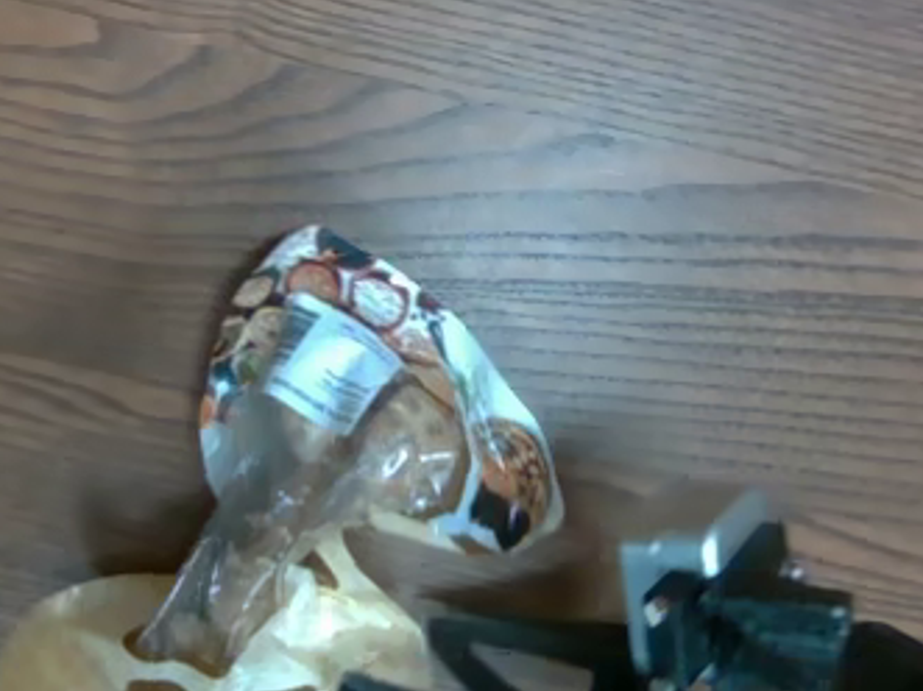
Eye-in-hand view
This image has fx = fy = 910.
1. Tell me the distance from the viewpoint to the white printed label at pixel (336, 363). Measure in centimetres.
28.8 centimetres
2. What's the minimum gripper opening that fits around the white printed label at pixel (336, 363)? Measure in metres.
0.036 metres
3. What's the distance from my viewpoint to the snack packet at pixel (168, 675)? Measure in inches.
11.2 inches
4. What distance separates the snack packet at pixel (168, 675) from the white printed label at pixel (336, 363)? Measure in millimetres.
112 millimetres
